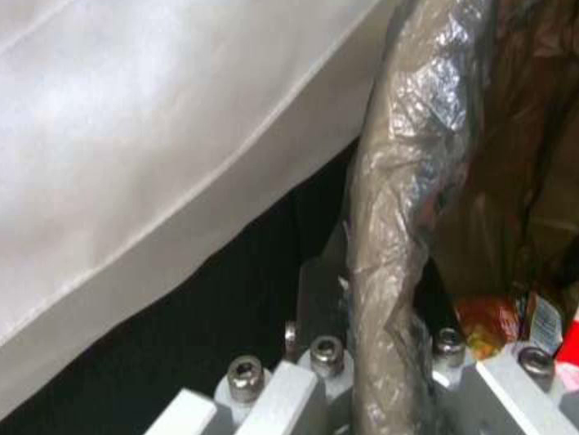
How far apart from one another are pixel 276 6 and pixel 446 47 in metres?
0.039

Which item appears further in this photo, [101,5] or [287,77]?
[287,77]

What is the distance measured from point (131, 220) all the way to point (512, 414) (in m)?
0.092

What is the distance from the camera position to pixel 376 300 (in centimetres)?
8.2

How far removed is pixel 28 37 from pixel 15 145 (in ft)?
0.056

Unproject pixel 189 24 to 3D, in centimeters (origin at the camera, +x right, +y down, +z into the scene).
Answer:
(-2.1, -3.0, 8.5)

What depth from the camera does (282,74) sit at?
107 mm

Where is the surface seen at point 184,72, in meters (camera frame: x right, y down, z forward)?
(-0.023, -0.024, 0.089)

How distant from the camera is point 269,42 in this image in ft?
0.326

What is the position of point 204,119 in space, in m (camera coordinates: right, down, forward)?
(-0.020, -0.018, 0.098)

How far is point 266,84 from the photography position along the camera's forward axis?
0.105 metres

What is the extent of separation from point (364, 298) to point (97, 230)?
6.7 centimetres

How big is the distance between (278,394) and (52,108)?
6.1 centimetres

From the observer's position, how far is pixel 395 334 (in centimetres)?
8.0

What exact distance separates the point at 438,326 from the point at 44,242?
99mm

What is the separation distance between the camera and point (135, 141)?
91 millimetres

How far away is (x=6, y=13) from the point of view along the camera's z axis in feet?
0.230

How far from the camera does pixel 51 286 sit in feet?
0.344

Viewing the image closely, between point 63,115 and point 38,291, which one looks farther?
point 38,291

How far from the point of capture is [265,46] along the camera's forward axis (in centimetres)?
9.9
